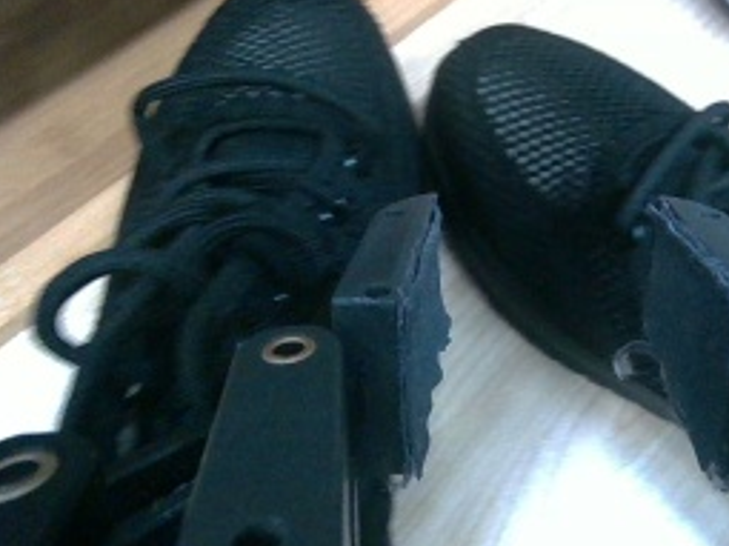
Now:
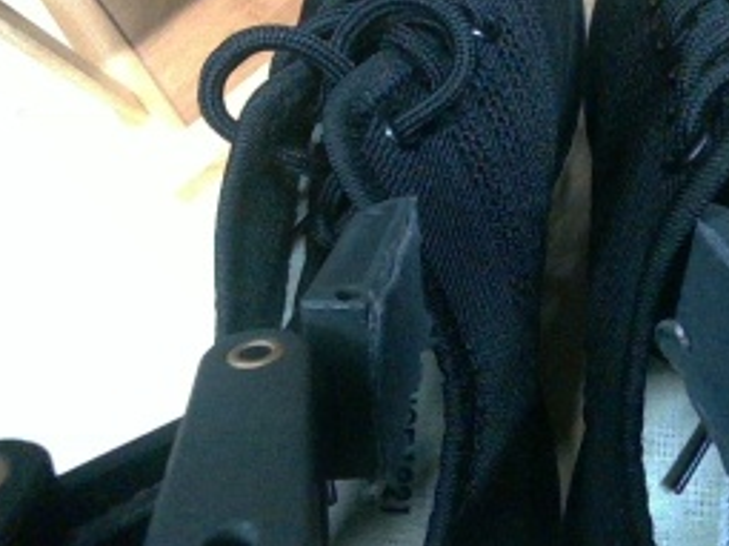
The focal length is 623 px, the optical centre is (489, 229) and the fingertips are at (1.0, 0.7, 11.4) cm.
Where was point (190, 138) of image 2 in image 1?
out of view
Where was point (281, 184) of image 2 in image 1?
[119, 398]
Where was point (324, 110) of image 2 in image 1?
[170, 323]
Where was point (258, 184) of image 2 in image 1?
[101, 399]
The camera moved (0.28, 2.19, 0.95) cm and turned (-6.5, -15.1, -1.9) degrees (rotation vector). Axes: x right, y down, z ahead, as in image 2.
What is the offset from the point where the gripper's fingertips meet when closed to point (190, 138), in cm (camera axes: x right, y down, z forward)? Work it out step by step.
In image 1: out of view, so can't triangulate
Estimated depth ≈ 24.1 cm
Right of the camera = (x - centre x) * depth / focal length = (190 - 489) * 24.1 / 623 = -11.6 cm
Down from the camera = (y - centre y) * depth / focal length = (138 - 229) * 24.1 / 623 = -3.5 cm
From the fingertips = (right, down, depth) - fingertips = (-11.6, -3.5, 24.1) - (1.0, 0.7, 11.4) = (-12.6, -4.2, 12.7) cm
Would closing now pinch that exact spot? no
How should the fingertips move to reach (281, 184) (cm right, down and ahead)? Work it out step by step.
In image 1: (119, 398)
Lens distortion: small
Without the rotation = (119, 398) rotated by (6.5, 15.1, 1.9) degrees = (317, 302)
Shift in y = 302 - 184 = 118 px
Pixels from centre = 302 - 229 = 73 px
Depth = (focal length * move down - pixels from centre * move ahead) / shift = (623 * 2.19 - 73 * 0.95) / 118 = (1364.37 - 69.35) / 118 = 1295.02 / 118 = 11.0 cm
Right of the camera = (x - centre x) * depth / focal length = (281 - 489) * 11.0 / 623 = -3.7 cm
Down from the camera = (y - centre y) * depth / focal length = (184 - 229) * 11.0 / 623 = -0.8 cm
From the fingertips = (right, down, depth) - fingertips = (-3.7, -0.8, 11.0) - (1.0, 0.7, 11.4) = (-4.7, -1.5, -0.4) cm
Would closing now pinch that exact spot? maybe
